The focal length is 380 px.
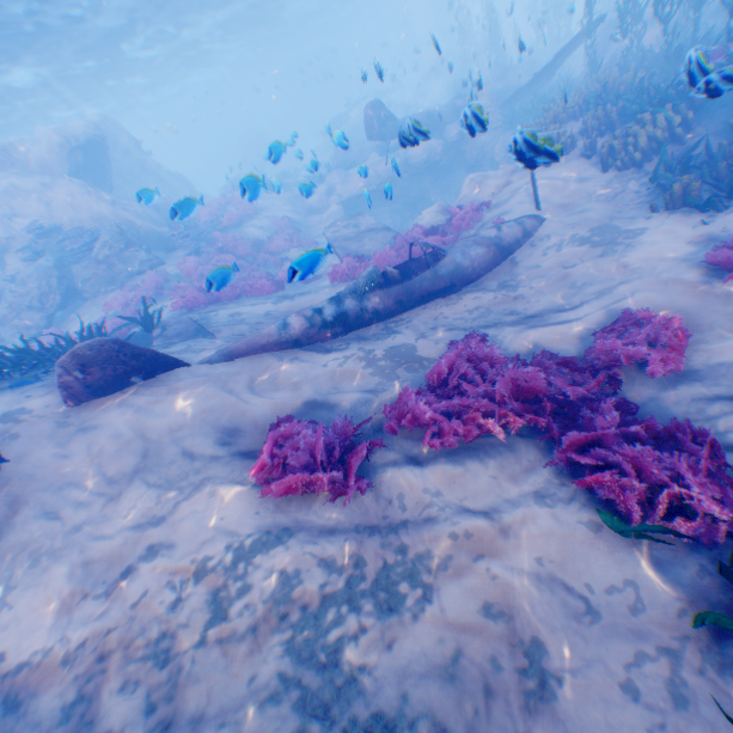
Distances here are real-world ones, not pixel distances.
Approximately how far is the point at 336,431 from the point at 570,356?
3380 mm

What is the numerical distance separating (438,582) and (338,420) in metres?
2.08

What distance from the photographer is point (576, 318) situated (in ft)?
20.8

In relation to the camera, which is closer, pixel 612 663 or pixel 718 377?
pixel 612 663

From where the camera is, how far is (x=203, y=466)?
5044mm

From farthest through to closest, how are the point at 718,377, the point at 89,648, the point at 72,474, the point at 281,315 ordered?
the point at 281,315, the point at 72,474, the point at 718,377, the point at 89,648

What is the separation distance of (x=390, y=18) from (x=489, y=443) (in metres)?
99.8

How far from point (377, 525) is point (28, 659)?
3.70m

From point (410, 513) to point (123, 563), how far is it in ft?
10.7

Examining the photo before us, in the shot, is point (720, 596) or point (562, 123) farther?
point (562, 123)

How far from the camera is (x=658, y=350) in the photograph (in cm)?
485

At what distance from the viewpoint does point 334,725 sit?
301cm

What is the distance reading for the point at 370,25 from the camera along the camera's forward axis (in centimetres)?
7141

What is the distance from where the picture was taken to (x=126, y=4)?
2093 cm

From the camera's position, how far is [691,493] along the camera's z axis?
3.24 meters

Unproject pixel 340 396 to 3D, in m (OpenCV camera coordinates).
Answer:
(-0.41, 0.46, 5.97)

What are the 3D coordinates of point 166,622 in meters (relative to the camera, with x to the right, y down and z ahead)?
(-1.93, 2.48, 3.75)

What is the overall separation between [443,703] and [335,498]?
2.08m

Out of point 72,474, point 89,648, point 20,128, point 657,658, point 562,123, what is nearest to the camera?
point 657,658

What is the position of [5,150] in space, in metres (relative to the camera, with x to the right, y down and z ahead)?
(-17.99, -10.79, 19.09)

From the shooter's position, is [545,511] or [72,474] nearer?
[545,511]

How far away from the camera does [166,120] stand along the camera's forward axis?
200 feet

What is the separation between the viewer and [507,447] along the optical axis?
15.3 feet
